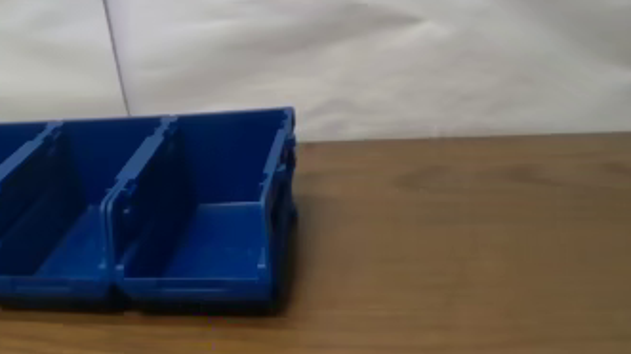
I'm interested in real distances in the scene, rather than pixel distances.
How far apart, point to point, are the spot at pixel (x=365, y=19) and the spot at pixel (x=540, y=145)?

I get 19.1 cm.

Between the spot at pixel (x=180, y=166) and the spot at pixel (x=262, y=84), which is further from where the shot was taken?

I'd go with the spot at pixel (x=262, y=84).

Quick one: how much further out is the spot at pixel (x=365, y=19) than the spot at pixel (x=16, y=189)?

Around 14.4 cm, I think.

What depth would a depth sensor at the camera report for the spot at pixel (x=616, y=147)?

Roughly 56.4 cm.

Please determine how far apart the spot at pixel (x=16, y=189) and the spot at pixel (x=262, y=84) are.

Somewhere around 25.7 cm.

